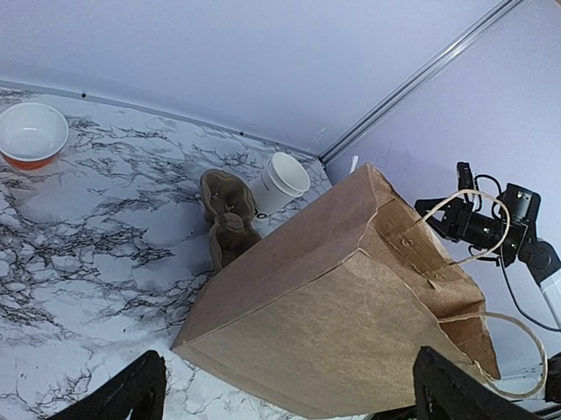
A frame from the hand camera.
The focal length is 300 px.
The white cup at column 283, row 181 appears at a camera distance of 496 mm.
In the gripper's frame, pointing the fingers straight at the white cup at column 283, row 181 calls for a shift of 7 mm to the left and 67 mm down.
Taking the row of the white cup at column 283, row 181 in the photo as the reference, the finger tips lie below it.
